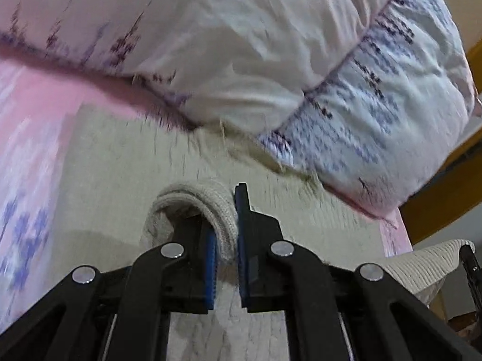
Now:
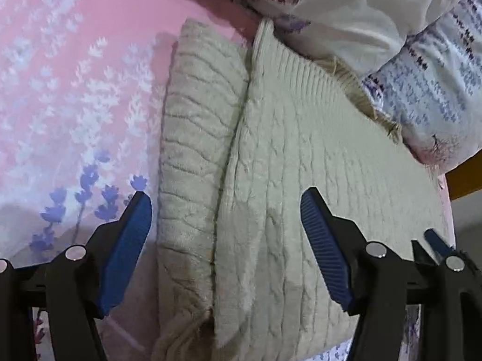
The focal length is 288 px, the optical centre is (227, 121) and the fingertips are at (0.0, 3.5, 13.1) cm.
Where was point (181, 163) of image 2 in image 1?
[72, 203]
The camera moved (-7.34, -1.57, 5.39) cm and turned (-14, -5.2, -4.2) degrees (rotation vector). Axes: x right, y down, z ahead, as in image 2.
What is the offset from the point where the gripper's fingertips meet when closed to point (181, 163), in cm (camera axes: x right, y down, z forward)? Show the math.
Same point in image 1: (72, 203)
Lens distortion: too large to triangulate
Estimated depth ≈ 13.2 cm
Right of the camera = (x - centre x) × depth / focal length = (181 - 227) × 13.2 / 288 = -2.1 cm
Down from the camera = (y - centre y) × depth / focal length = (163 - 121) × 13.2 / 288 = 1.9 cm
Offset = (right, down, depth) - fingertips = (-2.1, 1.9, 13.2) - (0.0, 3.5, 13.1) = (-2.1, -1.6, 0.1) cm
Would closing now pinch that exact spot? maybe
